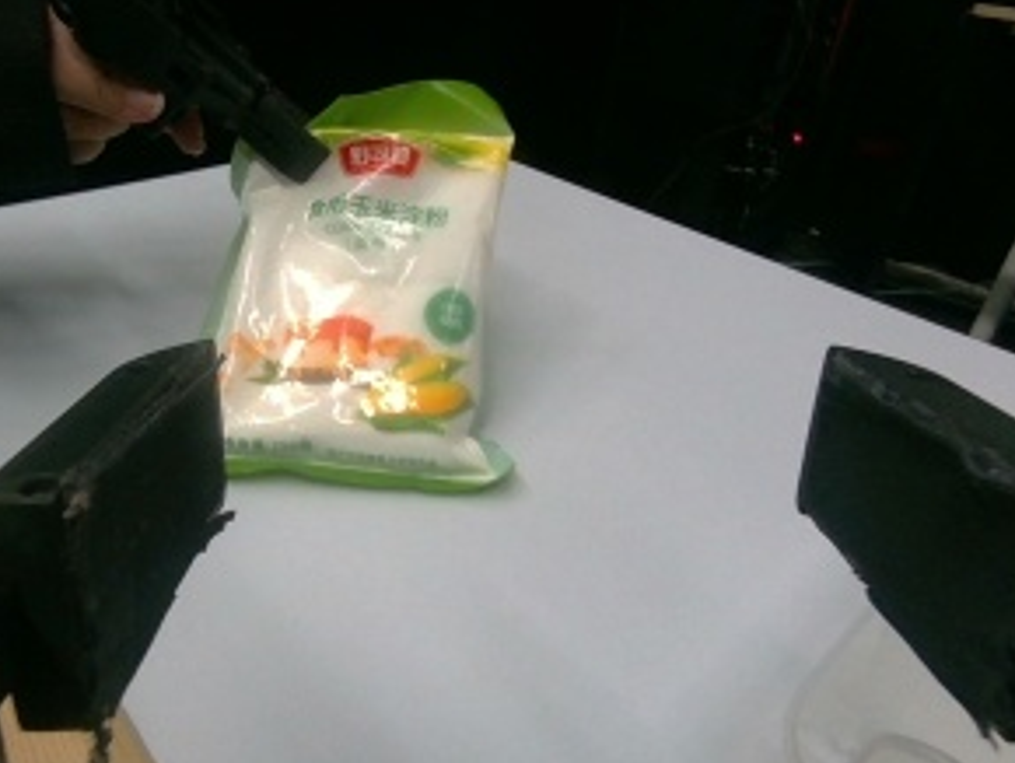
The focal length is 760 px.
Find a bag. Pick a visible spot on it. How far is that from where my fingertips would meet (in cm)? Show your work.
Where the fingertips would meet: pixel (496, 397), depth ≈ 11.2 cm
Bag: pixel (372, 306), depth ≈ 34.4 cm
Forward = object depth - fingertip depth = 34.4 - 11.2 = 23.2 cm
Right of the fingertips ≈ -3.7 cm
Down from the fingertips ≈ -2.7 cm
Distance = sqrt(forward^2 + right^2 + down^2) = sqrt(23.2^2 + (-3.7)^2 + (-2.7)^2) = 23.6 cm
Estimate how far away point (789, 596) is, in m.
0.290
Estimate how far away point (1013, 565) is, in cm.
6.6
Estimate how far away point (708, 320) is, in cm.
47.6
